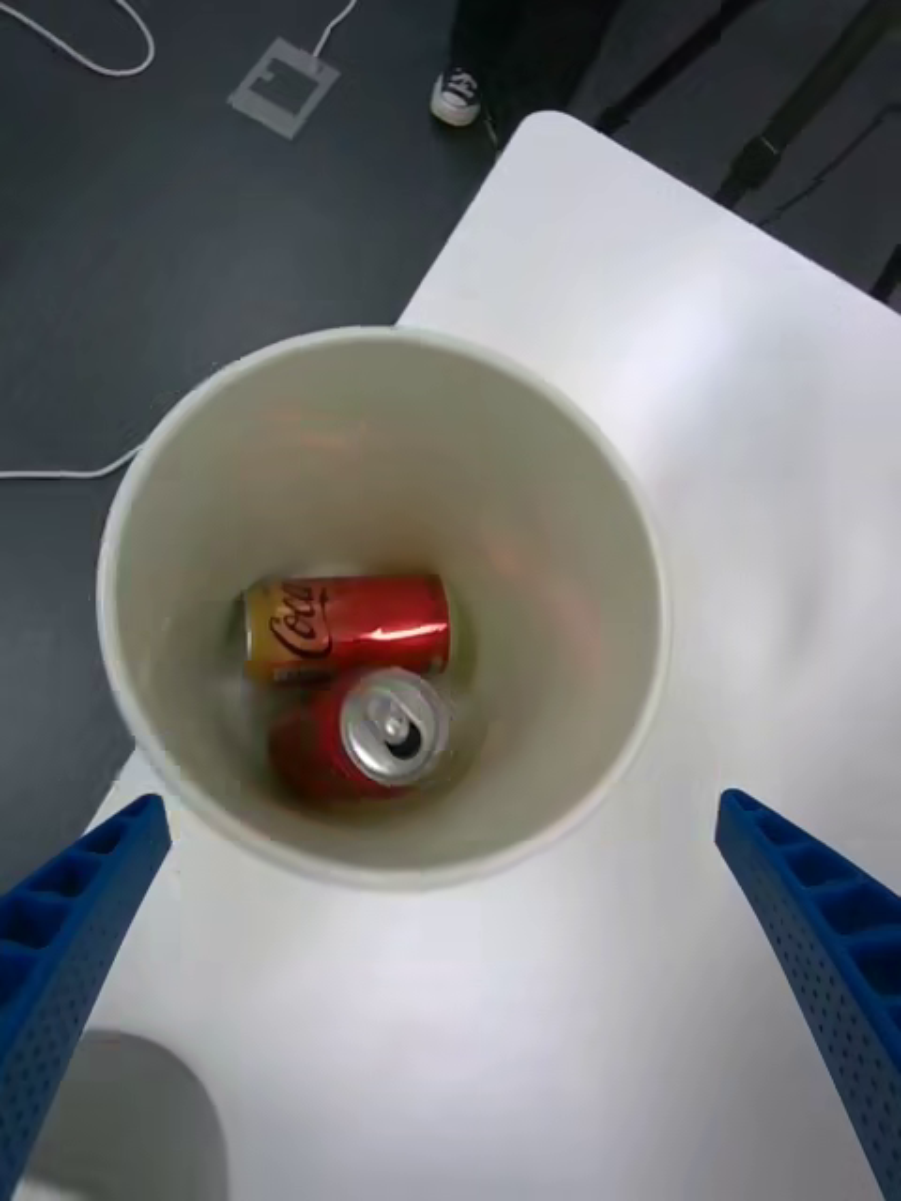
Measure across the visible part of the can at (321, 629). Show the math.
Actual size ≈ 12.0 cm
Edge pixels: (247, 632), (451, 625)
Apparent size = √((451 - 247)² + (632 - 625)²) = 204 px
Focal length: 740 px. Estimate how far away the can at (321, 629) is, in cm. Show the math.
Depth = focal length · actual size / apparent size = 740 · 12.0 / 204 = 43.5 cm
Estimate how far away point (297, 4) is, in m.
1.68
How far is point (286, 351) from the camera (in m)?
0.28
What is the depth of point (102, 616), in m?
0.23
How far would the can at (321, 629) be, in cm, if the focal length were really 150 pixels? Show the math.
Depth = focal length · actual size / apparent size = 150 · 12.0 / 204 = 8.8 cm
